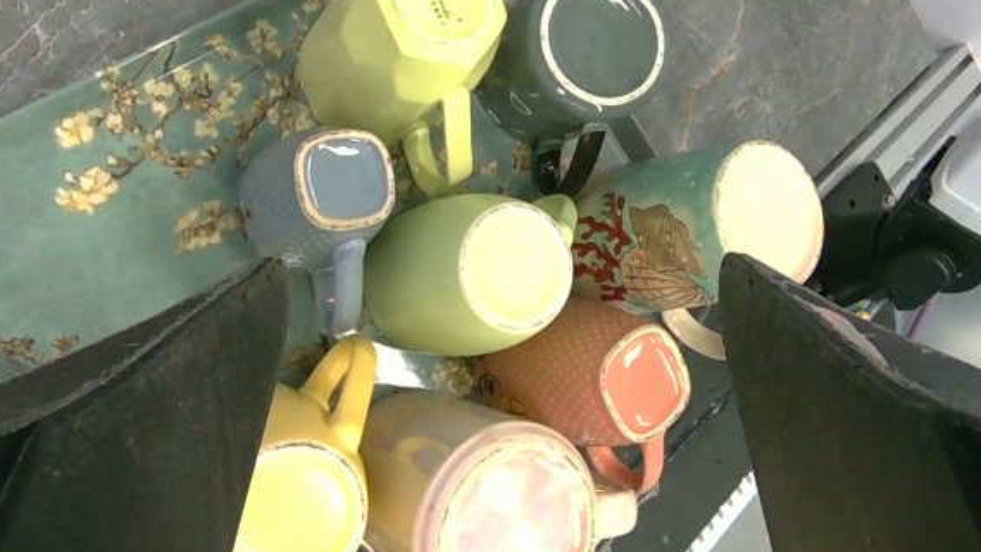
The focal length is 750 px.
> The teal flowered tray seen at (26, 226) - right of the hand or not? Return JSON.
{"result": false}
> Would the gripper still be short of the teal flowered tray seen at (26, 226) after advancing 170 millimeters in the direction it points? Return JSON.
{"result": false}
